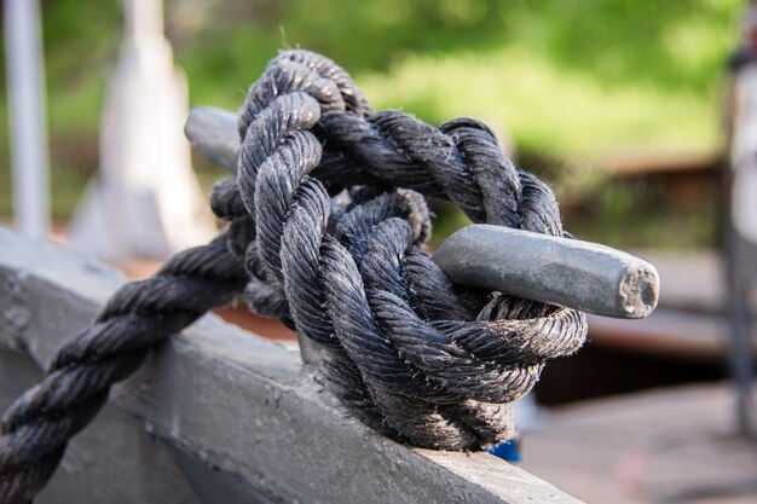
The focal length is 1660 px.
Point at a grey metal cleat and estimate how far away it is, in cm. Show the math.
Location: (500, 248)
Endpoints: (184, 128), (652, 306)
Size in pixels = √((652 − 184)² + (306 − 128)²) = 501 px
Real size ≈ 25.0 cm
Depth = focal length × real size / size in pixels = 1660 × 25.0 / 501 = 82.8 cm
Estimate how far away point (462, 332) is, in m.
0.85
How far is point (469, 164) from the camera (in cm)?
92.8
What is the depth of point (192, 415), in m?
1.09
